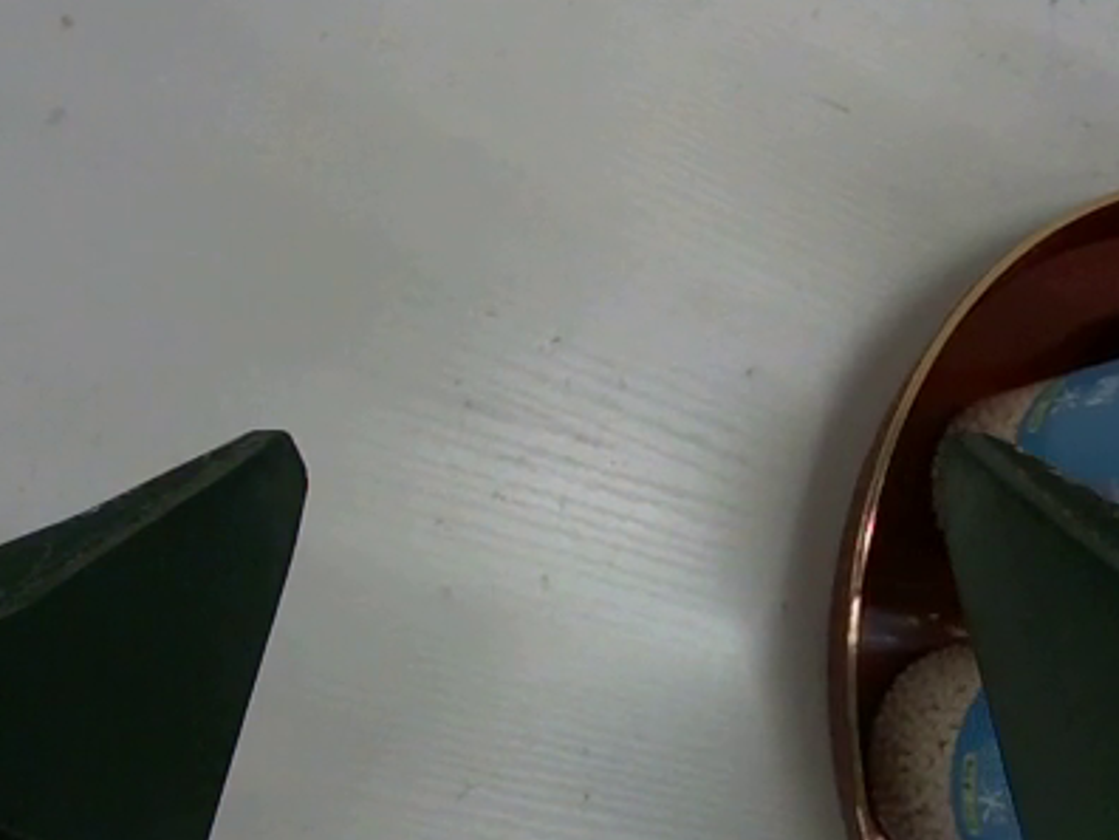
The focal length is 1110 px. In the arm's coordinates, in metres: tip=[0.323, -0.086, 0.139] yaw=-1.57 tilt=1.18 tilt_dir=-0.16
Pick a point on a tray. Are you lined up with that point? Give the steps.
Tray: pixel (1041, 318)
Spot straight below the gripper: (444, 538)
Gap right in the image ≈ 0.175 m
Gap up in the image ≈ 0.070 m
Image right, in the arm's axes = (cos(yaw), sin(yaw)) = (cos(-1.57), sin(-1.57)) = (0.001, -1.000)
Image up, in the arm's axes = (-sin(yaw), cos(yaw)) = (1.000, 0.001)
Move = gap right × image right + gap up × image up = 0.175 × (0.001, -1.000) + 0.070 × (1.000, 0.001) = (0.070, -0.175) m
New position = tip + move = (0.323, -0.086) + (0.070, -0.175) = (0.393, -0.261) m
Distance to move = √(0.070² + (-0.175)²) = 0.188 m
Lined up (within 0.02 m)? 0.188 ≥ 0.02, so no
